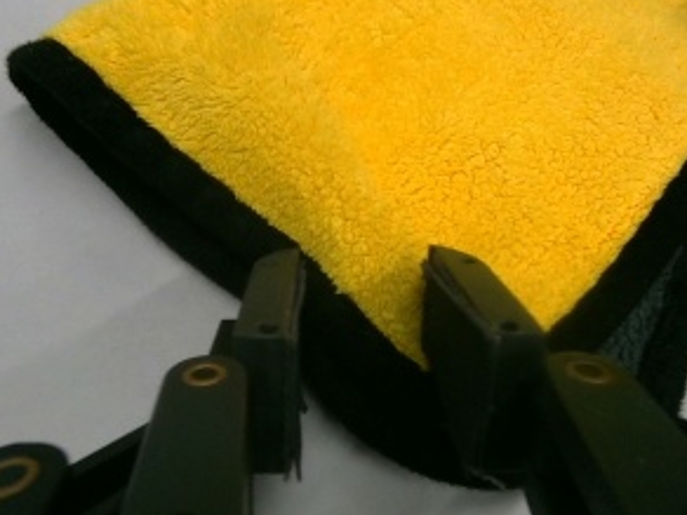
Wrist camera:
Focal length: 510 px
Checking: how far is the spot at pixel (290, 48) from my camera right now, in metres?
It's 0.131 m away.
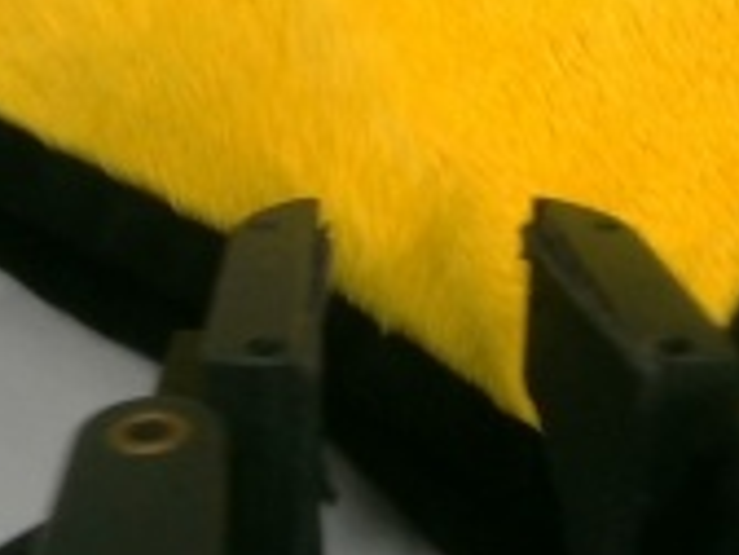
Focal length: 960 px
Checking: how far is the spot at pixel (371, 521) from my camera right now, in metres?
It's 0.125 m away.
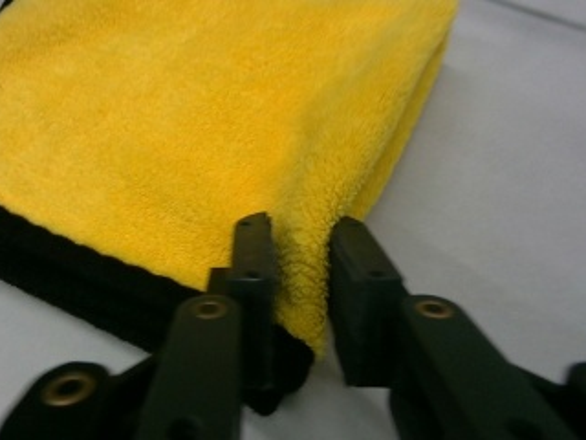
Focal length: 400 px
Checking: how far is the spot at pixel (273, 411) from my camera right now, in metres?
It's 0.097 m away.
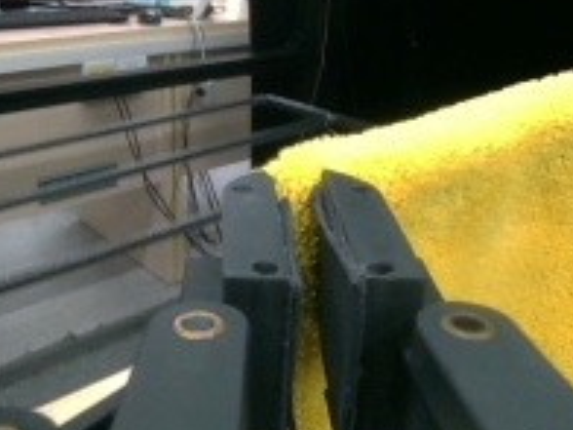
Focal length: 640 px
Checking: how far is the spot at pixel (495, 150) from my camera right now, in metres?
It's 0.144 m away.
